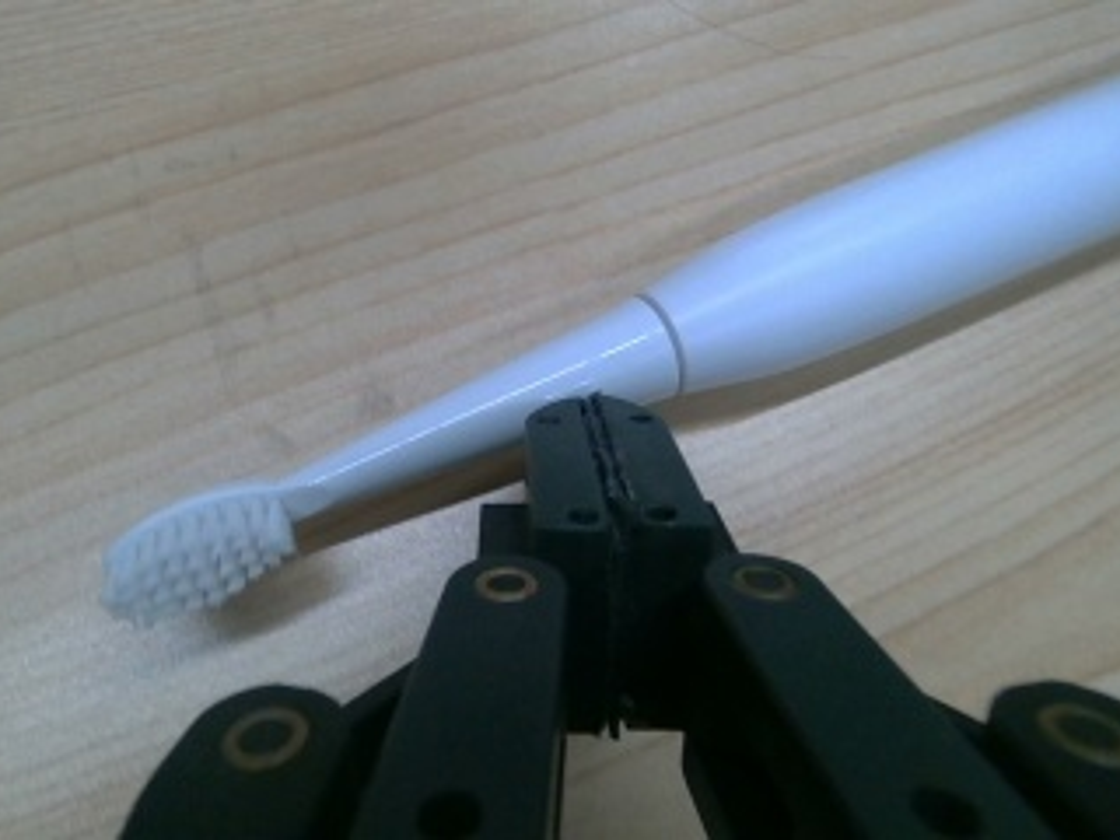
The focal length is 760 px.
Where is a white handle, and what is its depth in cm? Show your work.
Pixel: (901, 243)
Opposite edges: (940, 149), (997, 284)
Span in the image = √((997 − 940)² + (284 − 149)²) = 147 px
Real span ≈ 2.4 cm
Distance from the camera = focal length × real span / span in the image = 760 × 2.4 / 147 = 12.4 cm
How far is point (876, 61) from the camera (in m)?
0.151
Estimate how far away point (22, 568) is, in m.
0.110
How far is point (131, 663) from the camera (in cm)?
10.7
